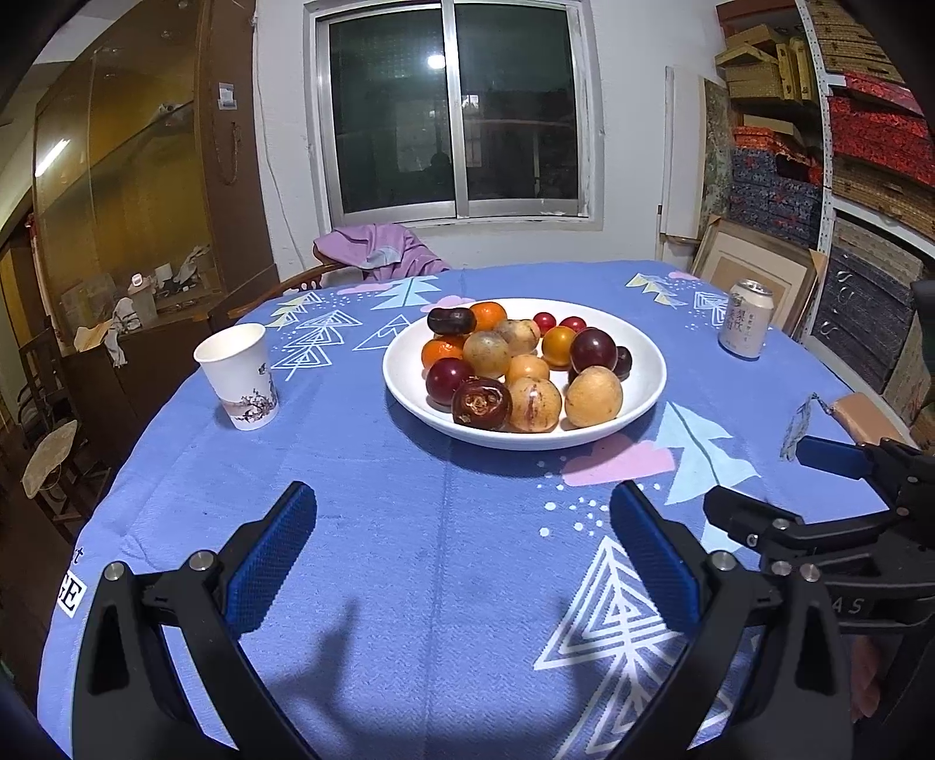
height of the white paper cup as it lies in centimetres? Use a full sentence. The white paper cup stands 8.0 cm high.
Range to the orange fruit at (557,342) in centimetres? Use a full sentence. The orange fruit at (557,342) appears at a camera distance of 32.2 cm.
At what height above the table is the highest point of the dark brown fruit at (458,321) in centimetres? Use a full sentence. The top of the dark brown fruit at (458,321) is 7.1 cm above the table.
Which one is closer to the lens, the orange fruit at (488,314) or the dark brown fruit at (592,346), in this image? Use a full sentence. For the orange fruit at (488,314) versus the dark brown fruit at (592,346), closer to the camera is the dark brown fruit.
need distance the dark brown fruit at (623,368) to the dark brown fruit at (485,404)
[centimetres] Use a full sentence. Measured point to point, the dark brown fruit at (623,368) and the dark brown fruit at (485,404) are 14.8 cm apart.
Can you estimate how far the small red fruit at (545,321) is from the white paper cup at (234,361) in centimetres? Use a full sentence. The white paper cup at (234,361) and the small red fruit at (545,321) sit about 31.9 cm from each other.
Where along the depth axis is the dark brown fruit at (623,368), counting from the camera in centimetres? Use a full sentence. The range from the camera to the dark brown fruit at (623,368) is 30.6 cm.
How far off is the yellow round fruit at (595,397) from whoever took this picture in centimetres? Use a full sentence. The picture puts the yellow round fruit at (595,397) at a depth of 24.0 cm.
